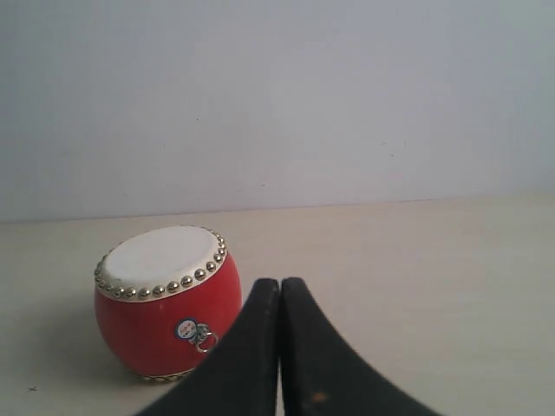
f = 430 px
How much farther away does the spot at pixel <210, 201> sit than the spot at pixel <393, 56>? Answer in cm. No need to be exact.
13 centimetres
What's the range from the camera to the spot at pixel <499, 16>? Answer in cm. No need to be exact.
57 centimetres
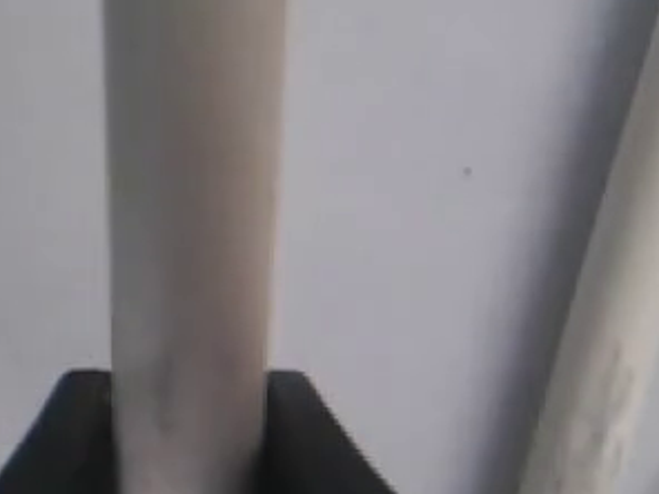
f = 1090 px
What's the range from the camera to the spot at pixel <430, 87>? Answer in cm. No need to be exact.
18 centimetres
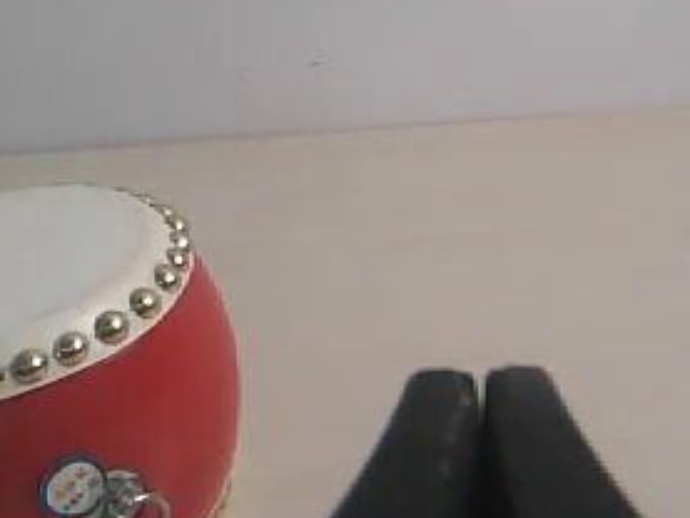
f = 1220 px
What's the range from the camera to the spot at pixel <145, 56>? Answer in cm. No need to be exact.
71 centimetres
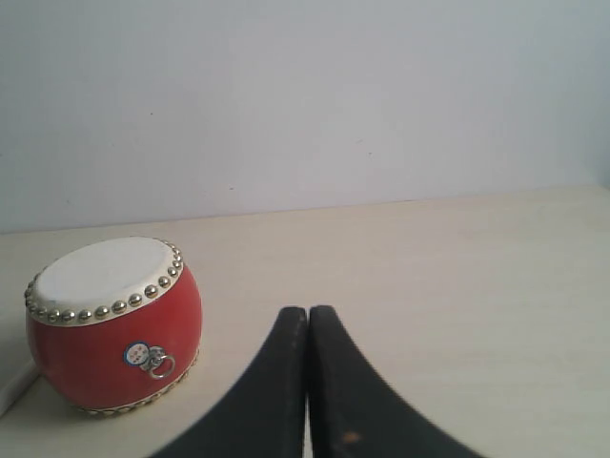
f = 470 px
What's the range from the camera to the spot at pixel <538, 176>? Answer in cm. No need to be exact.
69 centimetres
